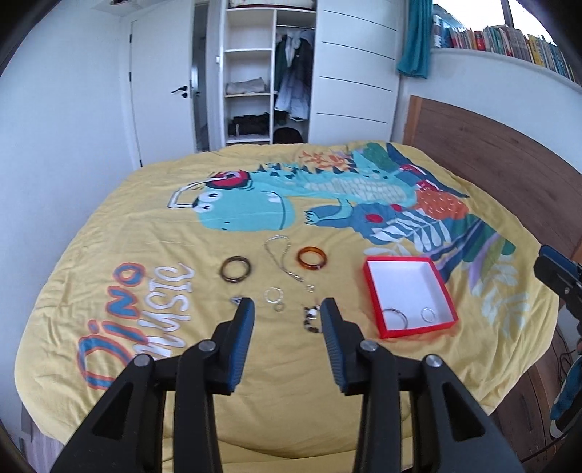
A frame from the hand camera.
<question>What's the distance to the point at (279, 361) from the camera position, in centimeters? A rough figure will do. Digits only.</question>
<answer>36</answer>
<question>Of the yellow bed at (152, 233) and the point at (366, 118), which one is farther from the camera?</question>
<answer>point at (366, 118)</answer>
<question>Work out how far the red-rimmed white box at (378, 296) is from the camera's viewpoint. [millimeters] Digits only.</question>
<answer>435</answer>
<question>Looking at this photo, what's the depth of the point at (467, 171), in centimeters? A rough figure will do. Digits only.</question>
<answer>91</answer>
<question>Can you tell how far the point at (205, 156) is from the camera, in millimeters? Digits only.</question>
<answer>1149</answer>
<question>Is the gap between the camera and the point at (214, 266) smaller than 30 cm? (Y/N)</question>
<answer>N</answer>
